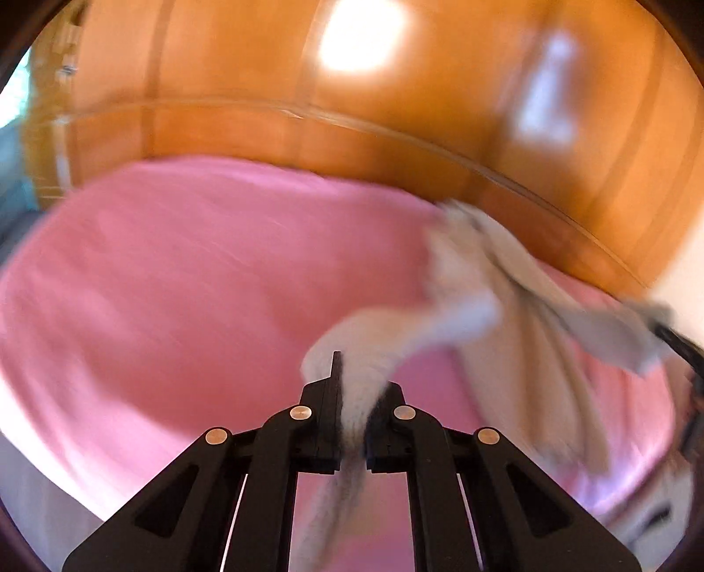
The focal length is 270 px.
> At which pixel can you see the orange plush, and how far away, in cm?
can't see any orange plush
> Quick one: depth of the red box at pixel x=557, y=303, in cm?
no red box in this image
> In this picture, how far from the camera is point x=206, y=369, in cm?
roughly 21.3cm
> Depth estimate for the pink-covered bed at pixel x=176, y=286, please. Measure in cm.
roughly 26.1cm
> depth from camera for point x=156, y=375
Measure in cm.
roughly 19.1cm
